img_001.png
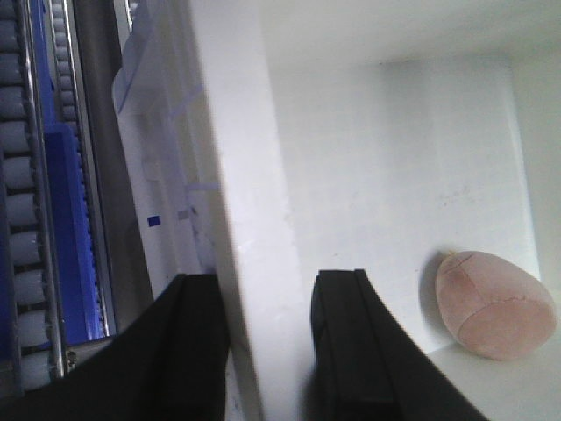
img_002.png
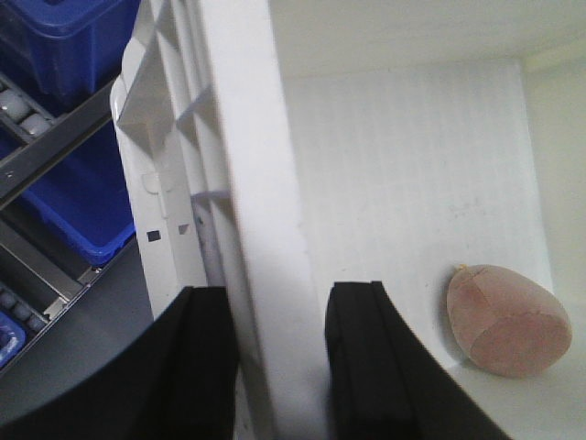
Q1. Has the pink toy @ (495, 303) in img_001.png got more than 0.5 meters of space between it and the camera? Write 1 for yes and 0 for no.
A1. 0

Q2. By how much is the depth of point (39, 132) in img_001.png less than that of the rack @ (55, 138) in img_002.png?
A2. 0.088 meters.

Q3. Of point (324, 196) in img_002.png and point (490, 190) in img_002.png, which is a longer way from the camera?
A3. Point (490, 190) in img_002.png.

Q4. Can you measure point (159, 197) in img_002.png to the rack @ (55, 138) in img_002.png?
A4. About 0.293 meters.

